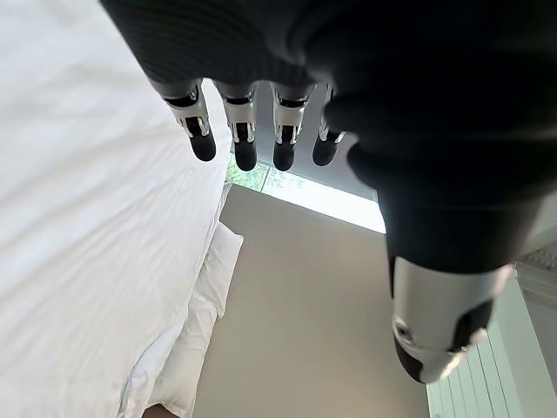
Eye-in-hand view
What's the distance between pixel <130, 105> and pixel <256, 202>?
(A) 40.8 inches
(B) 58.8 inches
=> B
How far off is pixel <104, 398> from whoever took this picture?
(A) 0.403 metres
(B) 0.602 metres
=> B
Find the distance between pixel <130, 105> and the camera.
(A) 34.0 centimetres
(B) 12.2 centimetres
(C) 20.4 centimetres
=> A
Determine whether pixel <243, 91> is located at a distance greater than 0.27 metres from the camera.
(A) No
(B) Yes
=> A
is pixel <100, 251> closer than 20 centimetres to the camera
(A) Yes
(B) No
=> B
